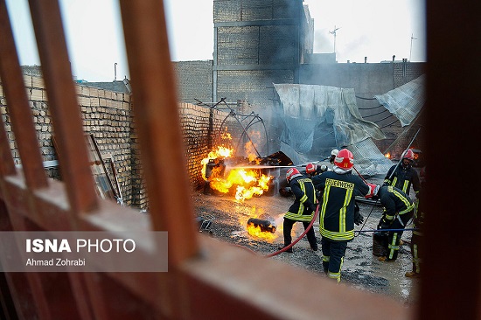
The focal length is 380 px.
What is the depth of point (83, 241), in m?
2.012
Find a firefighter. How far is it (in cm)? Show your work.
Location: (338, 210)
Endpoints: (331, 278), (345, 149)
Apparent size = sqrt((345 - 331)^2 + (278 - 149)^2) = 130 px
Real size: about 166.3 cm
Distance = focal length * real size / apparent size = 380 * 166.3 / 130 = 486.1 cm
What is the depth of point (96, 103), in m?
6.152
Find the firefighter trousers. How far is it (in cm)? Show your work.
Location: (333, 257)
Endpoints: (332, 240), (338, 281)
Apparent size = sqrt((338 - 332)^2 + (281 - 240)^2) = 41 px
Real size: about 53.0 cm
Distance = focal length * real size / apparent size = 380 * 53.0 / 41 = 491.2 cm
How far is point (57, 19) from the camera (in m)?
2.015
